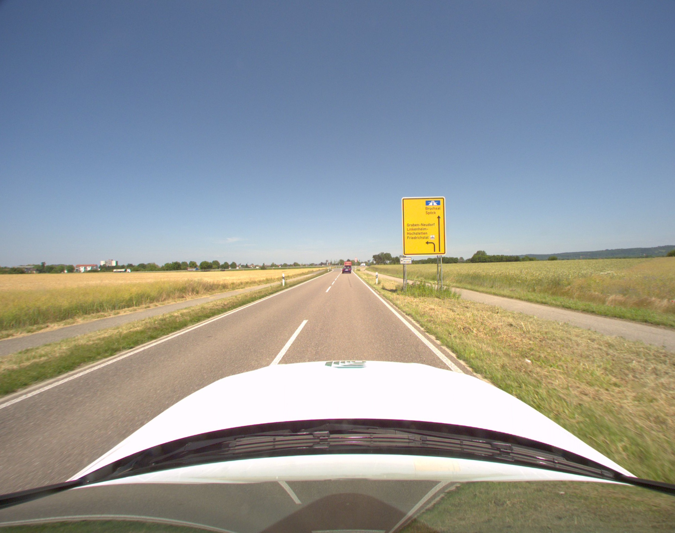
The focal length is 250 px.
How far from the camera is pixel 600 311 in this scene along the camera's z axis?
872 centimetres

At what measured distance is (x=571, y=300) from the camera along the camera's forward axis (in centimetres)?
1051

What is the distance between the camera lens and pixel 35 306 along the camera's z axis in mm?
9390

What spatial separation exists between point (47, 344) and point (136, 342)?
2.72 meters

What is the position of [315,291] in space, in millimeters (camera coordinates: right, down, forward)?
(-1604, 1613, 15297)

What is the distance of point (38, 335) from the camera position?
768cm

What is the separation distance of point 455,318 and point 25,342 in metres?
11.8

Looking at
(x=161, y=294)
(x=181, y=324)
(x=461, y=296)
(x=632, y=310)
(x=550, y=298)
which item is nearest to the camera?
(x=181, y=324)

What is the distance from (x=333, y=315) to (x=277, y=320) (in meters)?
1.73

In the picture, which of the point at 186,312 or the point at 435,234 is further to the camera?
the point at 435,234

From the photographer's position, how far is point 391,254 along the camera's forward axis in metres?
13.5

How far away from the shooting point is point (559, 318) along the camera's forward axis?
8011mm

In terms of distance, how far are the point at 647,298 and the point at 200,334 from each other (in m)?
14.6

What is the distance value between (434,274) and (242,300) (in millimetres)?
23879

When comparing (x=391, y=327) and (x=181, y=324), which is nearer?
(x=391, y=327)

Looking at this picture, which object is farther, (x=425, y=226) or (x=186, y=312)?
(x=425, y=226)

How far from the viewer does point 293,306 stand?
9.91 metres

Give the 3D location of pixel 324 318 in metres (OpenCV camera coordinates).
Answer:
(-0.51, 1.53, 7.31)

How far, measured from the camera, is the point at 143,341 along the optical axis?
556cm

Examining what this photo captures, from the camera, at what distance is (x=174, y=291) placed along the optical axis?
1722 centimetres

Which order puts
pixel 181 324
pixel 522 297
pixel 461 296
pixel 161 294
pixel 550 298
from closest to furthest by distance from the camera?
1. pixel 181 324
2. pixel 550 298
3. pixel 522 297
4. pixel 461 296
5. pixel 161 294

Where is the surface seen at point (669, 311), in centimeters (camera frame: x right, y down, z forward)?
(1044, 146, 805)

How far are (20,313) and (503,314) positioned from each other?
16768mm
